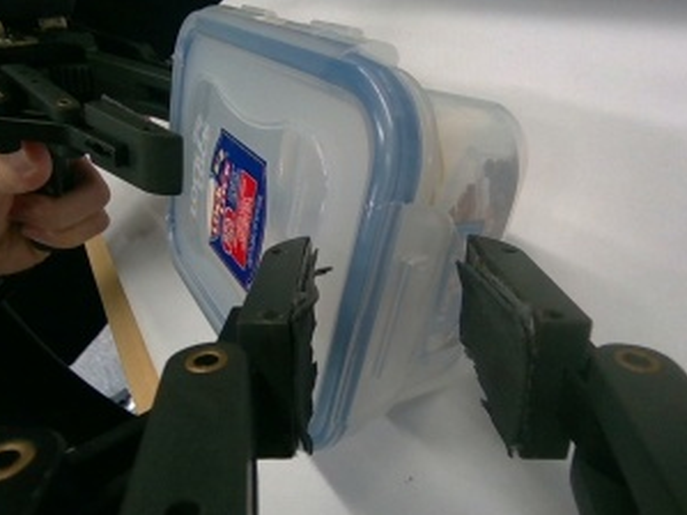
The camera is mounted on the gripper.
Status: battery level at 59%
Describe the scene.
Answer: A clear plastic container with a blue-edged lid stands on its side on a white surface, between the dark jaws of a gripper. A second dark gripper is at the left, with a person's hand holding it. The lid has a blue and red label.
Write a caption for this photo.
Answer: A dark gripper reaches around a clear food container with a blue-rimmed lid.
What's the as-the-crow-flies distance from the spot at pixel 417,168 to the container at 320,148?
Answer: 2.5 centimetres
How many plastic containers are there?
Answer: There is one plastic container.
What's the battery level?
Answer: The battery level is 59%.
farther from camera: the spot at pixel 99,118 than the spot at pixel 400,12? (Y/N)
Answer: N
